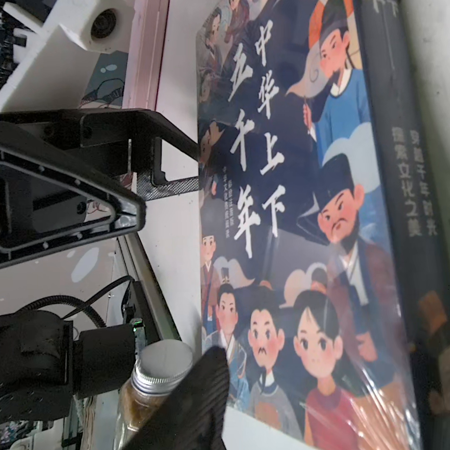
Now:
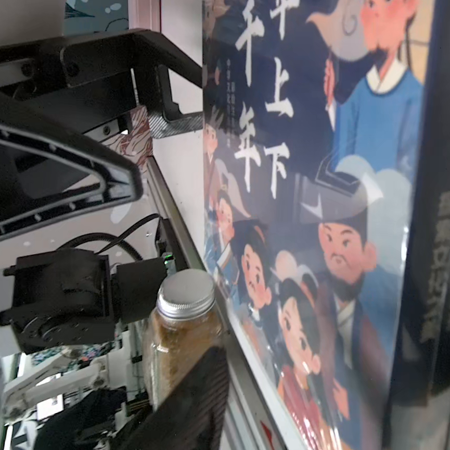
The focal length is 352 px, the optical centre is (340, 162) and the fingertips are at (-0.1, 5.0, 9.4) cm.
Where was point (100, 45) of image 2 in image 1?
[111, 116]
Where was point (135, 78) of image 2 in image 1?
[131, 148]
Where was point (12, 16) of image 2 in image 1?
[47, 89]
